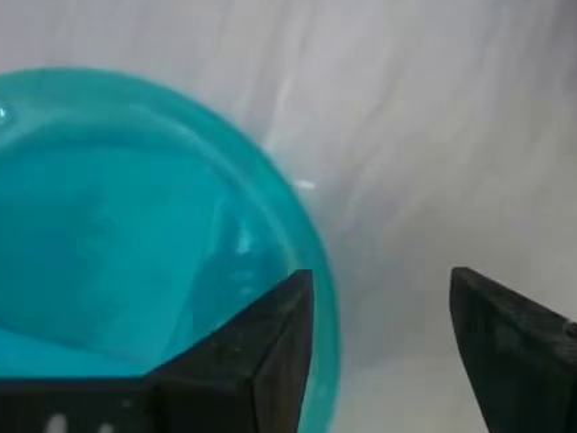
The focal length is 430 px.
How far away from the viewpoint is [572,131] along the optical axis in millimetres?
124

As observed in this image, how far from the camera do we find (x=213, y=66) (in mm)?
137

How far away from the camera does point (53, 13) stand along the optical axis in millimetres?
143

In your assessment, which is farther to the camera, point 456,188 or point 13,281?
point 13,281

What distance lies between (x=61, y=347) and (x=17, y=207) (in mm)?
47

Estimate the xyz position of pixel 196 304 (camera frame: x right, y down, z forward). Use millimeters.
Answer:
(-29, 28, 139)

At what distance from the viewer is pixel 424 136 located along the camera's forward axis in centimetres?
12.9

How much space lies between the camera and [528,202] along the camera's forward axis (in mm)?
125

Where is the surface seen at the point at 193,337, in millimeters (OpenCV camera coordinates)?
(-29, 38, 140)

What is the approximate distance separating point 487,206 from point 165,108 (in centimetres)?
10.5

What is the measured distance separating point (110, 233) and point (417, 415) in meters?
0.113

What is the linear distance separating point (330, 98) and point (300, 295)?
0.070 m

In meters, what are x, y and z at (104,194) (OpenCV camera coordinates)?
(-0.058, -0.007, 0.144)

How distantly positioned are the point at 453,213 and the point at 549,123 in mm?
42

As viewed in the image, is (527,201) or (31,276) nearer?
(527,201)

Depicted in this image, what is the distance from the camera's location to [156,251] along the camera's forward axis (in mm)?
142

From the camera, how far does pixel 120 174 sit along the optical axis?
0.143 metres

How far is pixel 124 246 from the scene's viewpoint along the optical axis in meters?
0.143

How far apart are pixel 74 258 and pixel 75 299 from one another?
1.3cm

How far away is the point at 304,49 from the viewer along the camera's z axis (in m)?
0.133

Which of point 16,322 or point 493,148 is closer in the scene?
point 493,148
